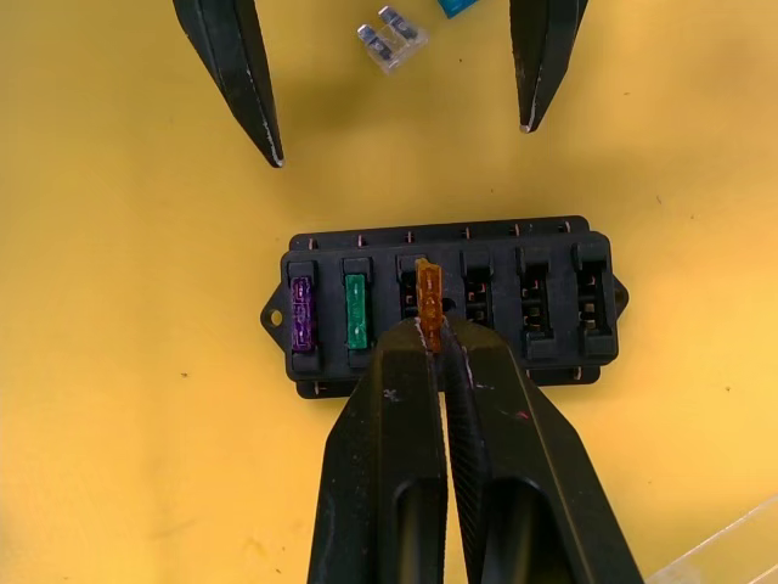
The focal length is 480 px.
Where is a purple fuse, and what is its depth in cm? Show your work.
Location: (304, 343)
Edges: (303, 276), (303, 352)
Apparent size = 352 − 276 = 76 px
Physical size ≈ 2.0 cm
Distance = focal length × physical size / apparent size = 480 × 2.0 / 76 = 12.6 cm
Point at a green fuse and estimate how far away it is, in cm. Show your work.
Location: (355, 282)
Edges: (355, 275), (358, 348)
Apparent size = √((358 − 355)² + (348 − 275)²) = 73 px
Physical size ≈ 1.9 cm
Distance = focal length × physical size / apparent size = 480 × 1.9 / 73 = 12.5 cm
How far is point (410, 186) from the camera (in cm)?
15.5
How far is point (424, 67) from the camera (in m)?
0.16
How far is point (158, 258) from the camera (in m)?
0.15
